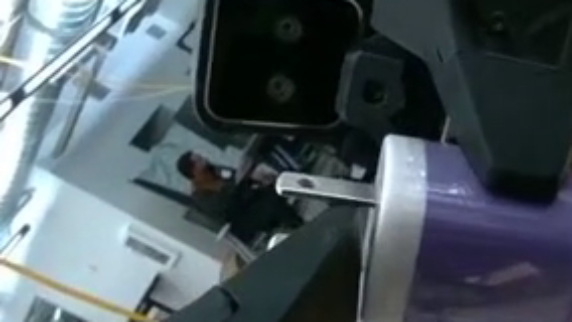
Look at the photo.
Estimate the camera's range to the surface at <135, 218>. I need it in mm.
Roughly 5261 millimeters from the viewpoint.

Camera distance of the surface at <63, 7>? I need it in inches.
Estimated at 192.2 inches.

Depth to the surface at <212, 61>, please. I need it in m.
0.197 meters from the camera.

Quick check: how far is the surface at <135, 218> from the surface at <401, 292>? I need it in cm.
It's about 528.9 centimeters.

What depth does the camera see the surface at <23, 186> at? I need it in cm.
Estimated at 521.6 centimeters.

